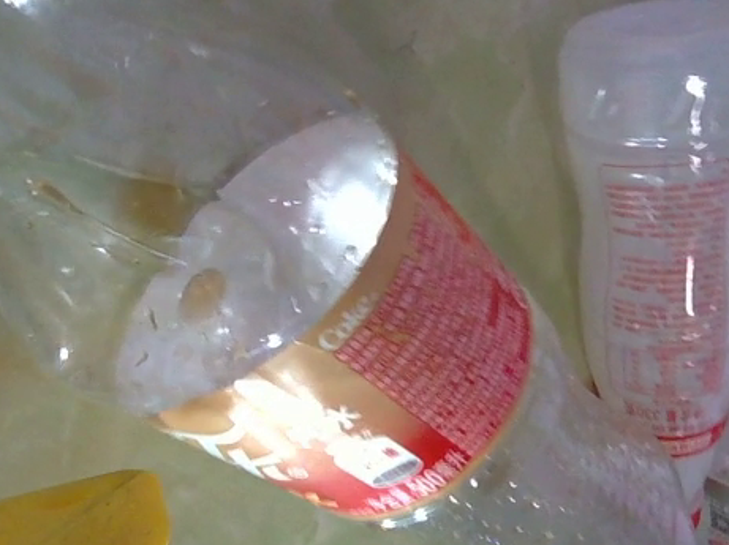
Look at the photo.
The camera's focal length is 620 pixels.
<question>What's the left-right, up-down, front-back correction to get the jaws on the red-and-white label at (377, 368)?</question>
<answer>1.3 cm left, 1.4 cm up, 0.6 cm forward</answer>
